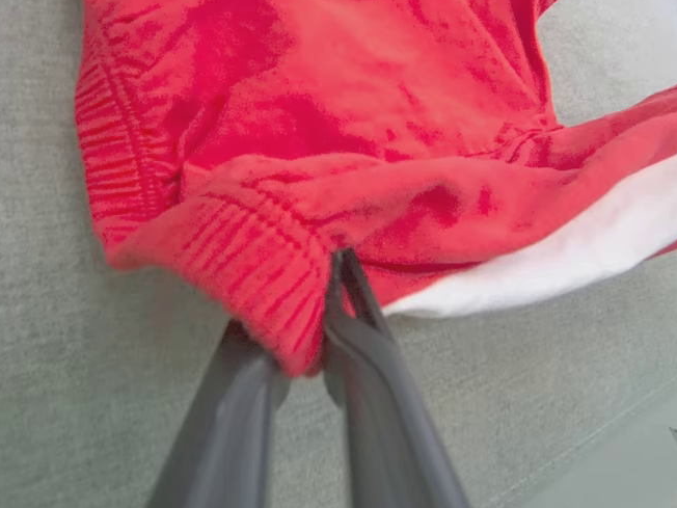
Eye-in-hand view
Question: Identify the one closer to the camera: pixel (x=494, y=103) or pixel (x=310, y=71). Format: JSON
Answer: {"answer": "pixel (x=310, y=71)"}

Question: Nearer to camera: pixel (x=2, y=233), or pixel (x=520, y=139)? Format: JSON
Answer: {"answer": "pixel (x=2, y=233)"}

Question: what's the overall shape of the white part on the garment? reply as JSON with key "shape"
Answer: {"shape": "long curved strip"}

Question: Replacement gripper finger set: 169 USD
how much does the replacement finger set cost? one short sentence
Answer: The replacement finger set costs 169 USD.

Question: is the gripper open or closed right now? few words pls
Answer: Partly open, fabric between fingers

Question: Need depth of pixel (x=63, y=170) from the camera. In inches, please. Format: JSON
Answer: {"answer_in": 5.5}

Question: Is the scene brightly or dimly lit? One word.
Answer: Brightly

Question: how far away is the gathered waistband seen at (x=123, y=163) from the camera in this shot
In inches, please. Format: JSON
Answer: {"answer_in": 5.7}

